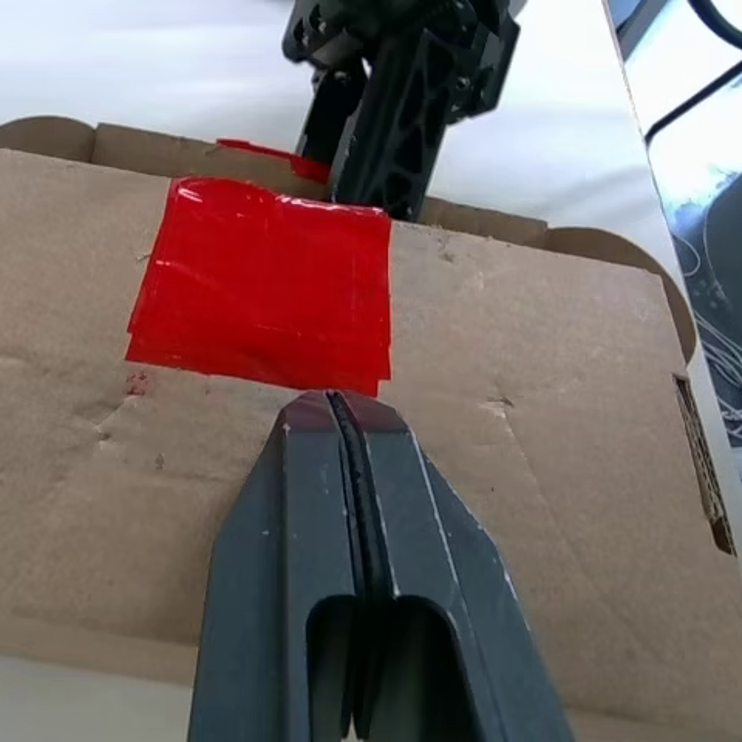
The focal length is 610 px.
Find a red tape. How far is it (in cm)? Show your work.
Pixel: (266, 285)
Opposite edges: (149, 265), (389, 304)
Apparent size = √((389 − 149)² + (304 − 265)²) = 243 px
Physical size ≈ 4.7 cm
Depth = focal length × physical size ÷ apparent size = 610 × 4.7 ÷ 243 = 11.8 cm
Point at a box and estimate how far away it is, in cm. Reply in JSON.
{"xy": [16, 490], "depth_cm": 9.2}
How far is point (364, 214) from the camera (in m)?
0.133
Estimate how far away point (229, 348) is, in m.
0.109
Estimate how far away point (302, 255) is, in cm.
12.2
